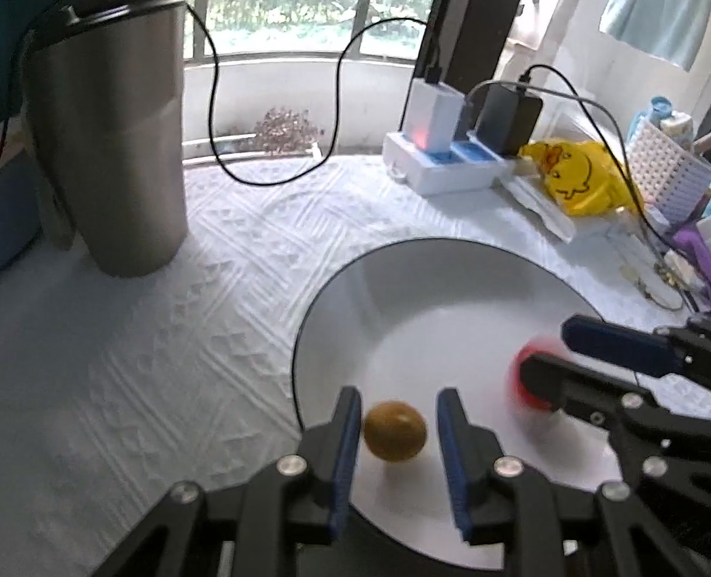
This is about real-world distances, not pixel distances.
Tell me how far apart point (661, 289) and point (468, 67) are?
11.99 inches

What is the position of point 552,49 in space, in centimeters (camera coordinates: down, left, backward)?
(-140.1, -106.5, -146.7)

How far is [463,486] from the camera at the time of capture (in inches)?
2.73

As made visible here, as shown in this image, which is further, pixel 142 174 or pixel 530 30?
pixel 530 30

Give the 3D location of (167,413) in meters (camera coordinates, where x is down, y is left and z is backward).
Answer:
(0.056, 0.089, -0.143)

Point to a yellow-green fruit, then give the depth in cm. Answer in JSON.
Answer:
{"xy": [394, 432], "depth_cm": 11.3}

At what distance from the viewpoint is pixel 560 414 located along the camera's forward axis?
0.155 meters

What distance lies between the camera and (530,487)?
0.063 metres

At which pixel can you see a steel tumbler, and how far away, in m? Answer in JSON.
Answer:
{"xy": [113, 127], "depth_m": 0.125}

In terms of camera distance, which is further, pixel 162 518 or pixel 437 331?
pixel 437 331

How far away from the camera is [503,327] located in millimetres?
193

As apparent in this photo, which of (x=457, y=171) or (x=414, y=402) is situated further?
(x=457, y=171)

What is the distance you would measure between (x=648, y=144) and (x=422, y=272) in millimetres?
357

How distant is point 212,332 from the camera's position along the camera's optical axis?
177 millimetres

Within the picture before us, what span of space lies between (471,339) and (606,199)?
204mm

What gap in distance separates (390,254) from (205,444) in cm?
13.3

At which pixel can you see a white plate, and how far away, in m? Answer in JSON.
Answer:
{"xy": [428, 308], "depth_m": 0.195}

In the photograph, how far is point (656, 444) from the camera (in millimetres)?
66

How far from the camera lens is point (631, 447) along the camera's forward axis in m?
0.070

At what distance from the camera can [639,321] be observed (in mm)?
220
